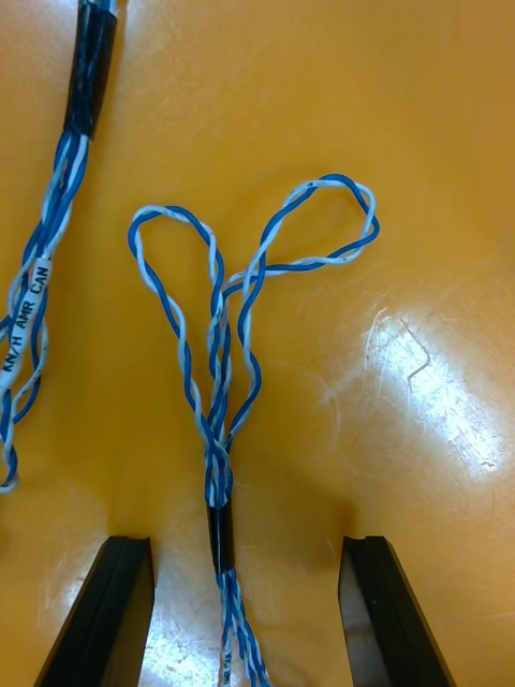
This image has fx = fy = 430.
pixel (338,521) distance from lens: 4.1 in.
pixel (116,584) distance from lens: 3.3 in.
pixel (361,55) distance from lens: 3.1 in.
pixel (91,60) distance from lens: 2.7 in.
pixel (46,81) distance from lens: 2.9 in.
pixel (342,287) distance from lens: 3.5 in.
